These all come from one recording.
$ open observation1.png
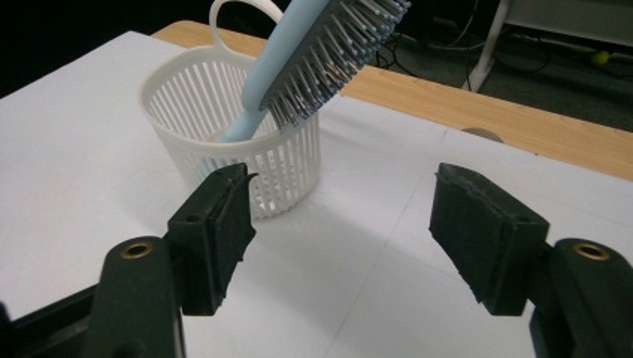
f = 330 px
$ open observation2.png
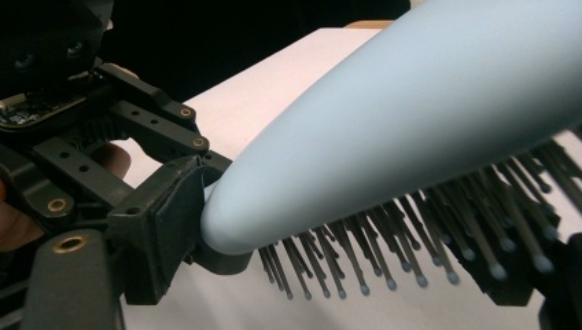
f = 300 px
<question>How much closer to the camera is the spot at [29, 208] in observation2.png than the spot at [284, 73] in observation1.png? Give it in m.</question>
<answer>0.070 meters</answer>
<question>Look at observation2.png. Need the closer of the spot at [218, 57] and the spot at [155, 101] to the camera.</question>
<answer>the spot at [155, 101]</answer>
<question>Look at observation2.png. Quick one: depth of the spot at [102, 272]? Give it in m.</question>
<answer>approx. 0.062 meters</answer>
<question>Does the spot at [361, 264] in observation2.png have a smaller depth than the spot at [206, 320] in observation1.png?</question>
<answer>yes</answer>
